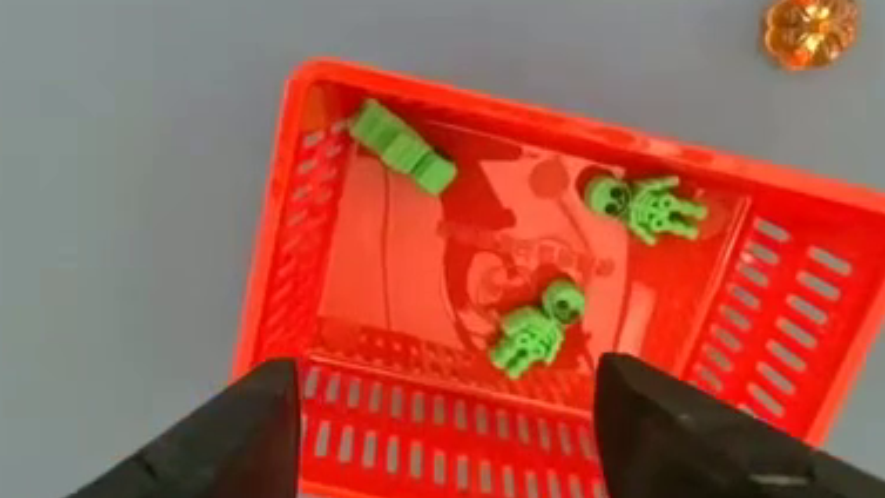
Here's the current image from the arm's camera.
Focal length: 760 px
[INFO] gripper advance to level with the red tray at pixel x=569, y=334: 4.9 inches
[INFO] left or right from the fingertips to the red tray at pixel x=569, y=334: Right
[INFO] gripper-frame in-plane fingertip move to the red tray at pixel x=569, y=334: Right: 2.0 inches / down: 1.8 inches
